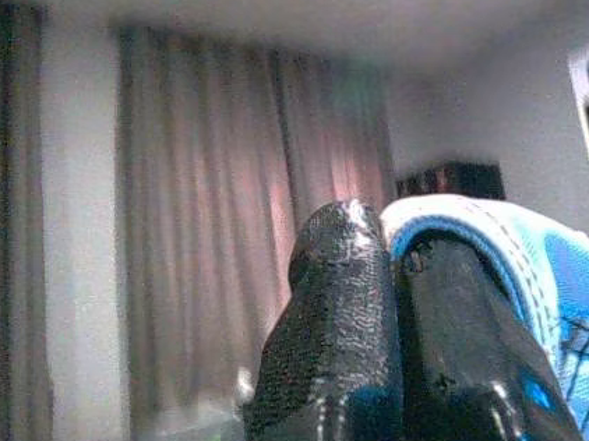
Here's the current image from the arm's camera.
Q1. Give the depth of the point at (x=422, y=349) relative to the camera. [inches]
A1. 2.6 in.

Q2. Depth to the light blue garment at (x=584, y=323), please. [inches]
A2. 4.3 in.

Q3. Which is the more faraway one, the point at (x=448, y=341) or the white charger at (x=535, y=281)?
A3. I can't answer that: there isn't a white charger in the photo.

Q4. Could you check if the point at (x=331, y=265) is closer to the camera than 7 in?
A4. Yep.

